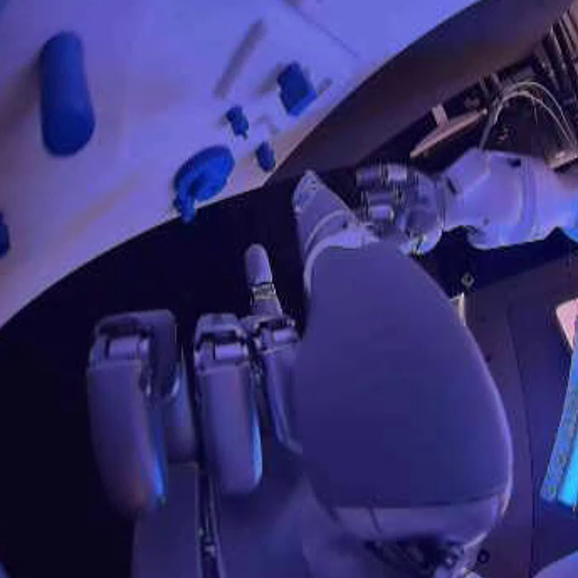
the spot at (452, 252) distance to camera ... 229 cm
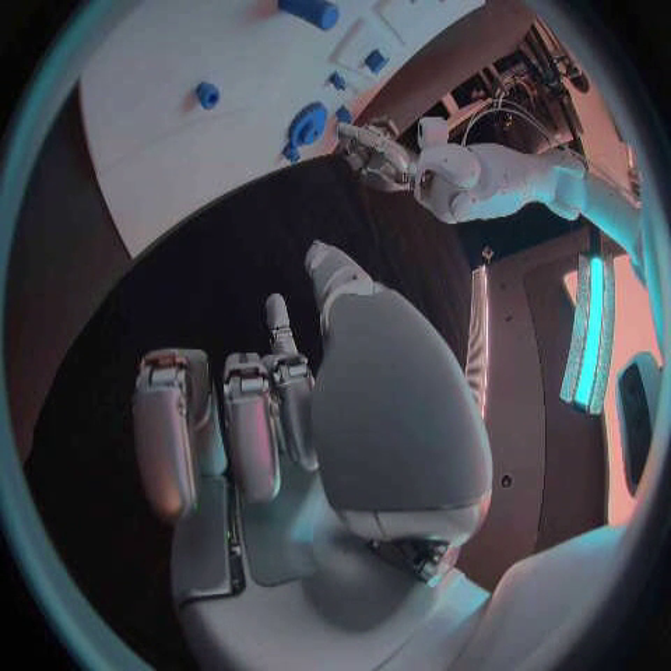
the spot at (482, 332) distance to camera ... 156 cm
